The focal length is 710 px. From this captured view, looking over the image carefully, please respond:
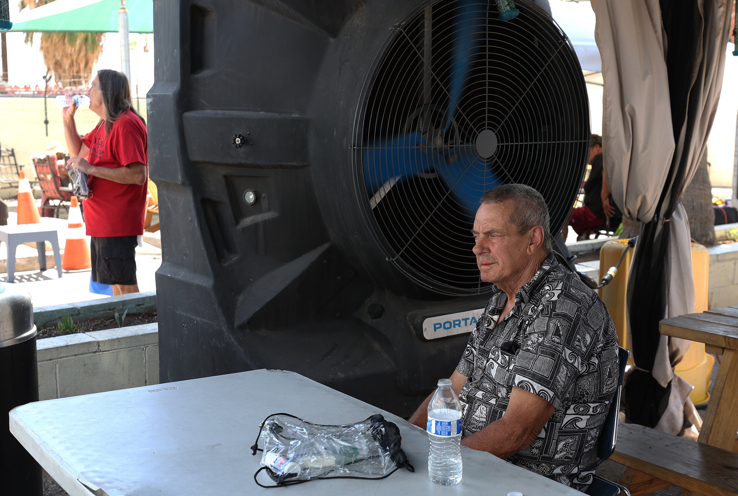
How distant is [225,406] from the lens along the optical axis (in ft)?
6.81

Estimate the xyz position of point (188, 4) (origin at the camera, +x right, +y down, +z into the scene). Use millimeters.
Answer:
(-784, -1060, 3104)

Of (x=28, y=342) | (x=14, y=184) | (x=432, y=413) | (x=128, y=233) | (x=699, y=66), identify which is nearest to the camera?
(x=432, y=413)

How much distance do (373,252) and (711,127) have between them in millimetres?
1979

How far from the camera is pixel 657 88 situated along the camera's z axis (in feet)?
11.8

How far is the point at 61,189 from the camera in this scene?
39.4 feet

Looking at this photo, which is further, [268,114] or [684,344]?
[684,344]

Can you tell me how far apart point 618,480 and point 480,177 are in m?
1.61

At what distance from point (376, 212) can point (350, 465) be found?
61.3 inches

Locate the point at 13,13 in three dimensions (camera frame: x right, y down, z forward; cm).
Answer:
(-535, -352, 1073)

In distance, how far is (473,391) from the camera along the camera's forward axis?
2256mm

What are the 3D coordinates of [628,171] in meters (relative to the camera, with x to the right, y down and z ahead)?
(1.34, -0.40, 3.68)

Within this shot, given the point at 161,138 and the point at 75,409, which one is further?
the point at 161,138

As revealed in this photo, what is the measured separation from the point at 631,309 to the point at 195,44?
2.66 m

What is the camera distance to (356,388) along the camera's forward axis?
3199 millimetres

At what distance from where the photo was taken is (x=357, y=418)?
1969 mm

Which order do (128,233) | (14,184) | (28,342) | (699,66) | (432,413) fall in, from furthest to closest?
1. (14,184)
2. (128,233)
3. (699,66)
4. (28,342)
5. (432,413)

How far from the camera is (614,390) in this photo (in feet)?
7.04

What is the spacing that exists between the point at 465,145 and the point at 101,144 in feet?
8.69

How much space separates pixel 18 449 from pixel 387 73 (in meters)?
2.14

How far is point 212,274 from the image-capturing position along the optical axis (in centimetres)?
317

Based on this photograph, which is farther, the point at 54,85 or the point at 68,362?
the point at 54,85

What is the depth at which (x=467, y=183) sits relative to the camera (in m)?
3.21
